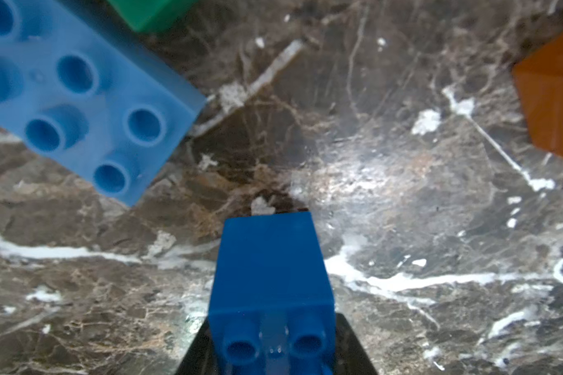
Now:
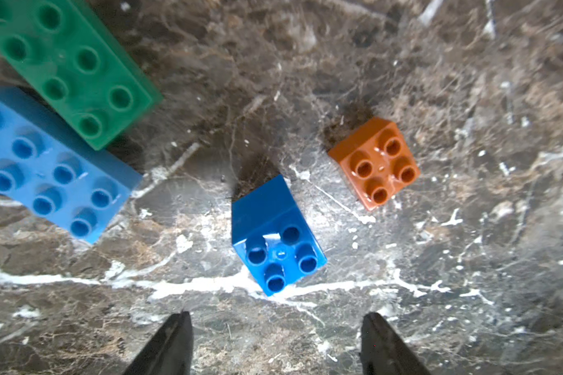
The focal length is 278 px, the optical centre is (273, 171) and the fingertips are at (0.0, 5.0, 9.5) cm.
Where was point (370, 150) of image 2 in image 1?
out of view
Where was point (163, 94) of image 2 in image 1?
out of view
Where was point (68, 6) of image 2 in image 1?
out of view
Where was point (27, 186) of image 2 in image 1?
[15, 100]
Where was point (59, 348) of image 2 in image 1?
[90, 340]
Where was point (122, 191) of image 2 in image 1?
[182, 112]
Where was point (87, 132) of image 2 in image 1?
out of view
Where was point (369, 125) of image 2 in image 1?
out of view
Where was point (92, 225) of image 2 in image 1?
[130, 173]
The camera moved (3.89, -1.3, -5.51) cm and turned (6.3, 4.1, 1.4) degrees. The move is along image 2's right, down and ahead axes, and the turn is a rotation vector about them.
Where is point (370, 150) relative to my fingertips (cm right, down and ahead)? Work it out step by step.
Same point in image 1: out of view, so can't triangulate
Depth: about 13.3 cm
Right of the camera = (x - centre x) * depth / focal length = (370 - 273) * 13.3 / 278 = 4.6 cm
Down from the camera = (y - centre y) * depth / focal length = (150 - 171) * 13.3 / 278 = -1.0 cm
From the fingertips = (right, down, depth) - fingertips = (4.6, -1.0, 13.3) - (0.0, 5.0, 9.5) = (4.6, -6.0, 3.8) cm
Is that point where the fingertips would close? no
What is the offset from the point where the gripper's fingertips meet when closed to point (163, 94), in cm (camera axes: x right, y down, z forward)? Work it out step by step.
Same point in image 1: out of view, so can't triangulate
Depth: about 13.0 cm
Right of the camera: about -5.2 cm
Down from the camera: about -3.3 cm
From the fingertips = (right, down, depth) - fingertips = (-5.2, -3.3, 13.0) - (0.0, 5.0, 9.5) = (-5.2, -8.3, 3.5) cm
Is that point where the fingertips would close? no
